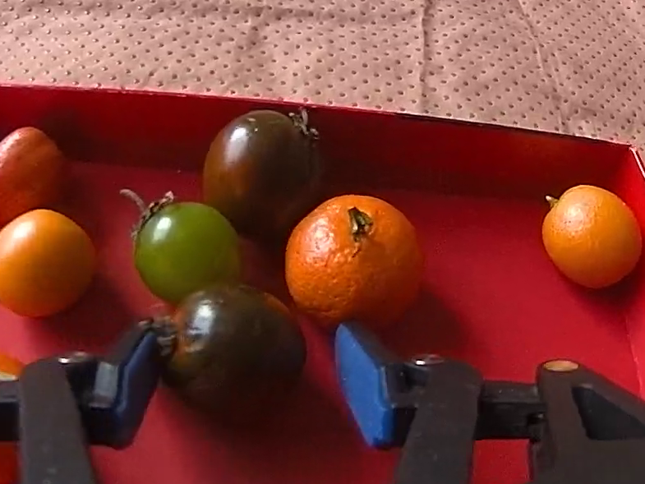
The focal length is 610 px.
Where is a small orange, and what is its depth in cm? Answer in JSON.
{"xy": [592, 236], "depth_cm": 17.6}
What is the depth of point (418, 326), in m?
0.18
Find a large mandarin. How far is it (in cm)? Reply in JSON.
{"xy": [353, 258], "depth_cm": 16.3}
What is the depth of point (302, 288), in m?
0.17
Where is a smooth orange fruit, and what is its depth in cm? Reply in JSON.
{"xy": [39, 262], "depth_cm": 16.7}
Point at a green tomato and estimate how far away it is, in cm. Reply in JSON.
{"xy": [185, 250], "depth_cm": 16.8}
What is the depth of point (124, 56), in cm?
25.9
